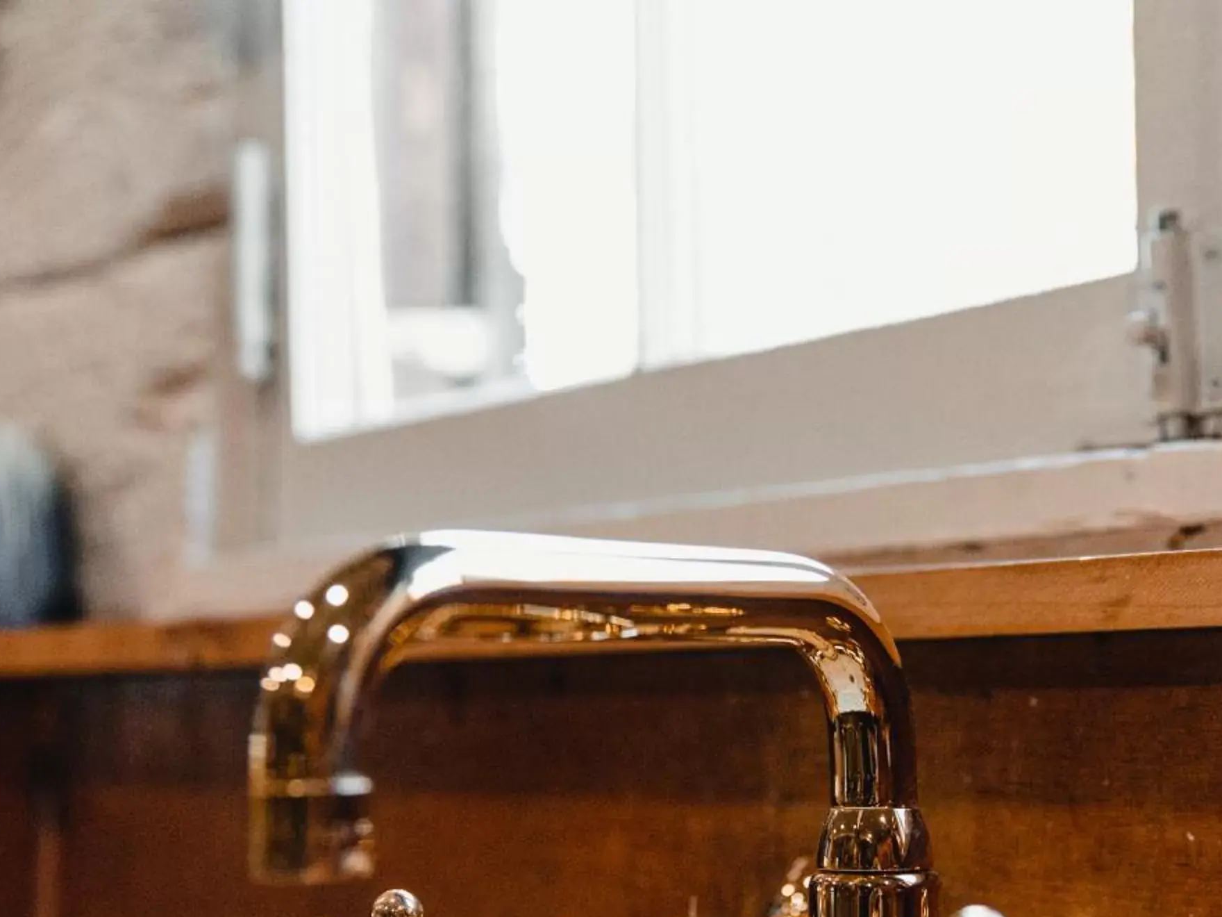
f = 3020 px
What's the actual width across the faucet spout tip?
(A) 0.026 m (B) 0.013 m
A
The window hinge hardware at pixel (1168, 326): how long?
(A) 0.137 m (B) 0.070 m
B
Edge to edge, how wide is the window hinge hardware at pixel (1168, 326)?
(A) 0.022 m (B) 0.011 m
A
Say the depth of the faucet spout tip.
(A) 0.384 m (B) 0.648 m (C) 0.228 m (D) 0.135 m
B
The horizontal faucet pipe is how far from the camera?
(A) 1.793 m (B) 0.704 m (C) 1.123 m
B
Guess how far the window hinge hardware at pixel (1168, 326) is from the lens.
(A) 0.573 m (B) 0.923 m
B
